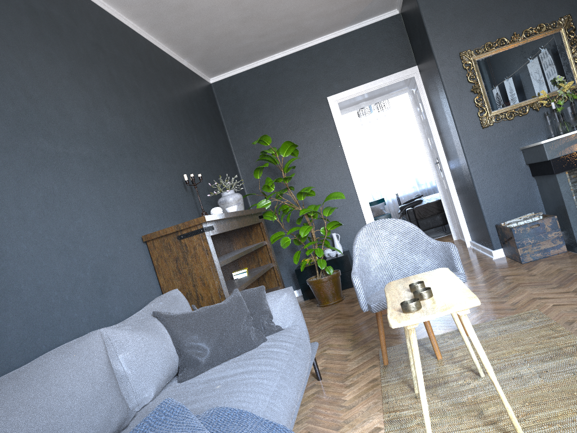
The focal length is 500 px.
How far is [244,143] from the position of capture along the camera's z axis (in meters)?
6.42

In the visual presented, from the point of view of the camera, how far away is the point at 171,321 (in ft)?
7.81

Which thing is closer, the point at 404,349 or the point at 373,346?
the point at 404,349

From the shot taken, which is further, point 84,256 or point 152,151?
point 152,151

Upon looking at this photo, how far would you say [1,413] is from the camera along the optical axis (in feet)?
4.54

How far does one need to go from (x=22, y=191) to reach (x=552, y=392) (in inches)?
96.5

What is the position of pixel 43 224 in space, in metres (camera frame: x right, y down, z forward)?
(-1.16, 0.00, 2.37)

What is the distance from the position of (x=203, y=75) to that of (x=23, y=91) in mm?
3813

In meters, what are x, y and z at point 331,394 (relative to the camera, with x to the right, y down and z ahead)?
(0.24, 0.93, 2.74)

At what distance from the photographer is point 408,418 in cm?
218

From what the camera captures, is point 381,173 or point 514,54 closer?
point 514,54

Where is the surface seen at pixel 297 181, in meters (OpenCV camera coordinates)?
(0.11, -0.54, 6.35)

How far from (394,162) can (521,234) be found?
6370mm

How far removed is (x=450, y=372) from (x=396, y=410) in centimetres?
41

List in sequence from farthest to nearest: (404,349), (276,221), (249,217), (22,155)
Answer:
(276,221), (249,217), (404,349), (22,155)

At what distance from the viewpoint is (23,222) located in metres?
2.24

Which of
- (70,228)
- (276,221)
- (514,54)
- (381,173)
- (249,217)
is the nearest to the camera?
(70,228)

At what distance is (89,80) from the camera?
3252 mm

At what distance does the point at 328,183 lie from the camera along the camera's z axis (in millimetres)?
6287

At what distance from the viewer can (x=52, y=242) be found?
2391 millimetres

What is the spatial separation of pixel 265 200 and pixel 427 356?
2865 mm

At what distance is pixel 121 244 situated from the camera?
3.02m

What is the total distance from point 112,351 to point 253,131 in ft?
15.2
